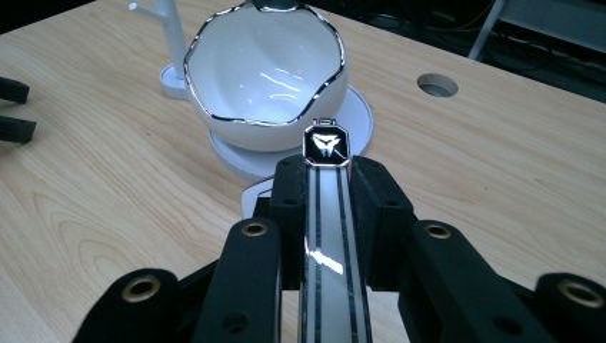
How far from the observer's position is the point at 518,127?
33.6cm

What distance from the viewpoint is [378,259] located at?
0.08m

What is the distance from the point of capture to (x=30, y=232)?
0.25 metres

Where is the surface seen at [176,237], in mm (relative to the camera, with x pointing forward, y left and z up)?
(248, 101, -53)

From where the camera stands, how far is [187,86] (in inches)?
9.49

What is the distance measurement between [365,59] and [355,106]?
12.1 centimetres

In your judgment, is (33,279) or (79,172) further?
(79,172)

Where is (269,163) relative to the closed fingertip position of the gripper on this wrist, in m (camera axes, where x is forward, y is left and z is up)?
(0.167, 0.038, 0.013)

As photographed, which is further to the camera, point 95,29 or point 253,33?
point 95,29

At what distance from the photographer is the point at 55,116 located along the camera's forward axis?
1.109 ft

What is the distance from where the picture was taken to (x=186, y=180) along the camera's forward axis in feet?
0.93

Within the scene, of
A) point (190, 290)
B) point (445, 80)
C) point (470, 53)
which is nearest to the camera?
point (190, 290)

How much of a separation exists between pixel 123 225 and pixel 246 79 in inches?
6.78

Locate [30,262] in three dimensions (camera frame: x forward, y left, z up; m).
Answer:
(0.234, 0.206, -0.069)

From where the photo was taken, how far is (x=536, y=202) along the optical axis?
0.27m

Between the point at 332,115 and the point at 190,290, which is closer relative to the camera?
the point at 190,290

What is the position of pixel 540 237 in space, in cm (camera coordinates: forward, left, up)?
(25.2, -19.5, -5.5)

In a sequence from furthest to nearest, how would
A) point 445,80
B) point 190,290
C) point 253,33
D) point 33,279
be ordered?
point 445,80 → point 253,33 → point 33,279 → point 190,290

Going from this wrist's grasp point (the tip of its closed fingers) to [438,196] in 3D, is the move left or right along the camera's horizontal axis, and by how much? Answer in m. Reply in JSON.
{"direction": "right", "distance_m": 0.112}

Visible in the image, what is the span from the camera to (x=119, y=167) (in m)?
0.29

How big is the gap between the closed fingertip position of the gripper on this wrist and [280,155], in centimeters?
17.7

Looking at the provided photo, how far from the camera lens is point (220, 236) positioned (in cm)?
24.9

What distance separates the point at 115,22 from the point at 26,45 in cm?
11.8

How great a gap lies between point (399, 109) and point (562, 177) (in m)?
0.17

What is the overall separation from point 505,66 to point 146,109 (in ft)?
5.89

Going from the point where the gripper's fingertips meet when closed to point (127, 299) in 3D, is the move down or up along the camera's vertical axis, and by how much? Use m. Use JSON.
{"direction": "down", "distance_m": 0.017}

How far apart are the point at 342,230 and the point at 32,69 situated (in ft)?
1.61
